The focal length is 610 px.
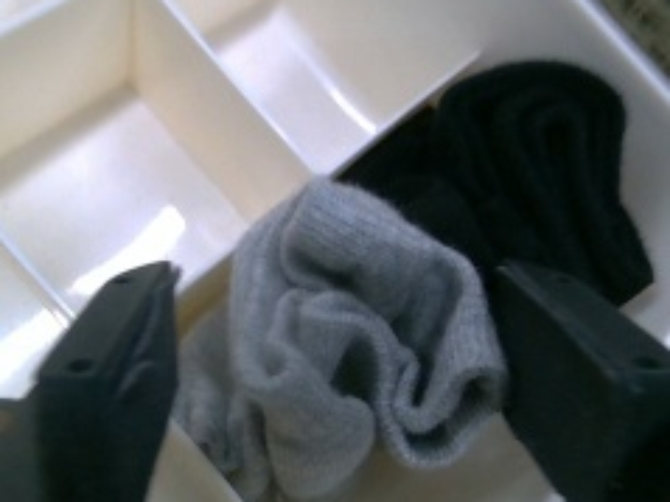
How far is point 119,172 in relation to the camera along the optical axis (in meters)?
0.165

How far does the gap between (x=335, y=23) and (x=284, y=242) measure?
11.4cm

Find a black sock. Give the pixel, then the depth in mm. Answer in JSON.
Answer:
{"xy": [539, 169], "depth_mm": 130}

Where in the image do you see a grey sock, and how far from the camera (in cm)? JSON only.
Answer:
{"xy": [343, 337], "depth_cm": 9.9}

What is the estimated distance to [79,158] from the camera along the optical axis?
0.531 feet

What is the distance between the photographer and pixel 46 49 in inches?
5.22

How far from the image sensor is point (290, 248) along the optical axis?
0.090m

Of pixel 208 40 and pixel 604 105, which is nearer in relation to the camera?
pixel 604 105

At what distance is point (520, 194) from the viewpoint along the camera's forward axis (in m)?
0.129

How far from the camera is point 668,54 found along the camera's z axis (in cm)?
22.3

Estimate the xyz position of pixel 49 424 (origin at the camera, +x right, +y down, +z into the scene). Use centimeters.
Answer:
(-3.2, 1.9, 6.5)

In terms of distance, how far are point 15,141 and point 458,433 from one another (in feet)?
0.437

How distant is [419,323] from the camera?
0.296 ft

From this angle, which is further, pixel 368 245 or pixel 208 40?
pixel 208 40

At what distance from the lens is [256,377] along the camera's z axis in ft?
0.328

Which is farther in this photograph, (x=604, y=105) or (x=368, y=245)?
(x=604, y=105)

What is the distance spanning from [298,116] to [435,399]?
12.4 centimetres

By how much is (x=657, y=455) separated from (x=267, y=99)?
5.81 inches

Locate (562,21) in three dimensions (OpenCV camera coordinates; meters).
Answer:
(0.049, -0.050, 0.137)
